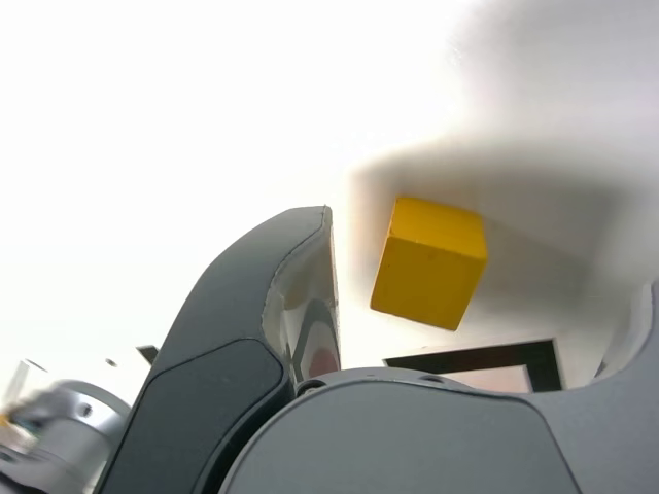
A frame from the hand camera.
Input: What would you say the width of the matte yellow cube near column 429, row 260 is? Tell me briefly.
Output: The true width of the matte yellow cube near column 429, row 260 is 4.0 centimetres.
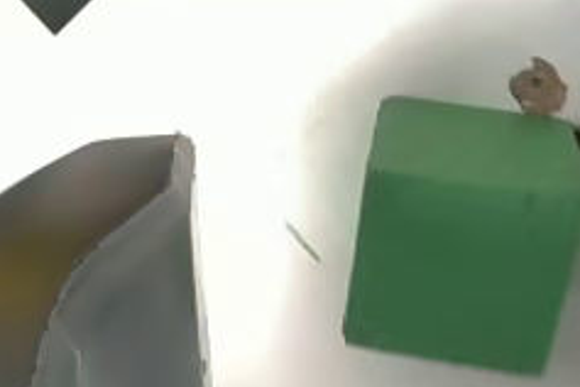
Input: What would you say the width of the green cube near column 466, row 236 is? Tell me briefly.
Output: The true width of the green cube near column 466, row 236 is 3.9 centimetres.
